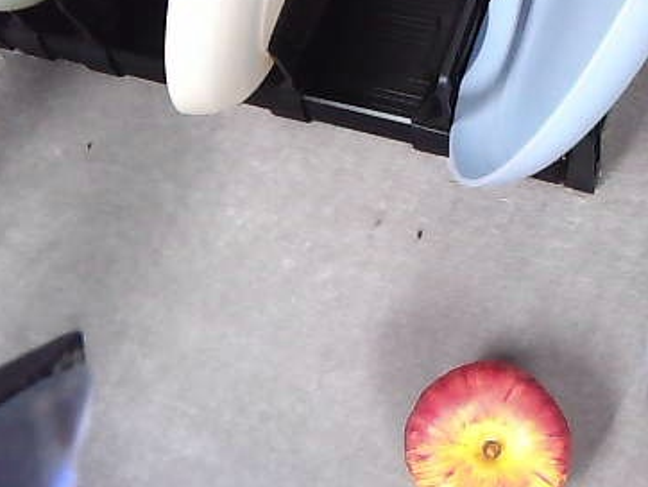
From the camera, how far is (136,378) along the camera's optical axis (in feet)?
1.469

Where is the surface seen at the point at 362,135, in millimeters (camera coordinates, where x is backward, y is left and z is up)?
(-452, -22, 61)

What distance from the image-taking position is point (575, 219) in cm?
40.4

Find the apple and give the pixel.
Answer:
(487, 448)

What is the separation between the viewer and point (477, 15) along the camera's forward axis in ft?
1.351

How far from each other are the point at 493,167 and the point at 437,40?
15.5 centimetres

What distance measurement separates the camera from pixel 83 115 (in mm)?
508

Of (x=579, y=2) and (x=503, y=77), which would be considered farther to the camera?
(x=503, y=77)

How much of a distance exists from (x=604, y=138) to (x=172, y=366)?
0.259 meters

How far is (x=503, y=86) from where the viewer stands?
1.310ft

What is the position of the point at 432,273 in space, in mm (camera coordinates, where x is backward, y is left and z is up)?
(-418, -56, -15)

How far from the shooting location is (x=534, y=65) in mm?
375

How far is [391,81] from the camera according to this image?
44.9 cm

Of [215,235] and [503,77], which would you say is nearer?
[503,77]

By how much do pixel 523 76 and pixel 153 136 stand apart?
22.6cm

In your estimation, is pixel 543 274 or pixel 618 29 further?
pixel 543 274

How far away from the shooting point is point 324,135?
1.503ft

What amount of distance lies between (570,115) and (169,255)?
0.264 meters
